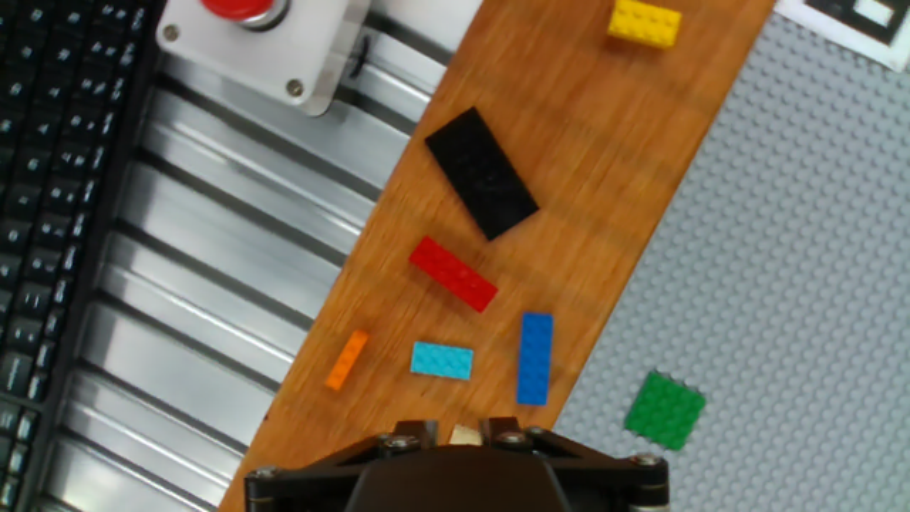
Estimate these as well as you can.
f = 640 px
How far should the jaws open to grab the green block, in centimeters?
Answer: About 3.3 cm.
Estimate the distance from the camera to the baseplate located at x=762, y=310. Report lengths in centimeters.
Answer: Estimated at 33.4 cm.
